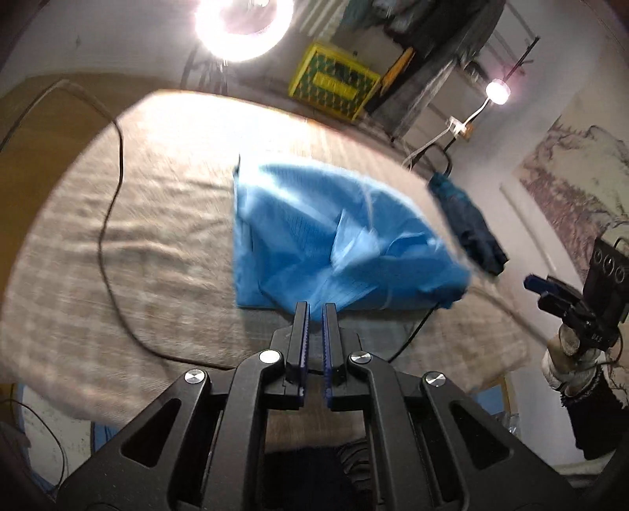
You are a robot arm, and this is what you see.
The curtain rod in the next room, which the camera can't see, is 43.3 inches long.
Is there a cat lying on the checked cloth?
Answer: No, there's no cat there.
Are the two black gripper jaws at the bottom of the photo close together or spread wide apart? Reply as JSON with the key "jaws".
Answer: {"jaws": "close together"}
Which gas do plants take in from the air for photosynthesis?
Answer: Carbon dioxide
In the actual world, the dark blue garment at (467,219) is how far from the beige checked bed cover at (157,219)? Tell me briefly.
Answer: Just about 76.5 centimetres.
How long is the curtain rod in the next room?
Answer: 43.3 inches
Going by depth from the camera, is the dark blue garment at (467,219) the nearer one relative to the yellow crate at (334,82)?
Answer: yes
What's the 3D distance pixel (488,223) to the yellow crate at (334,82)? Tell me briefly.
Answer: Roughly 124.5 centimetres in a straight line.
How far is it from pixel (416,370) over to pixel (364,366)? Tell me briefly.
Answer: About 27.7 centimetres apart.
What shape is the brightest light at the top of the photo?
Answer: A round ring
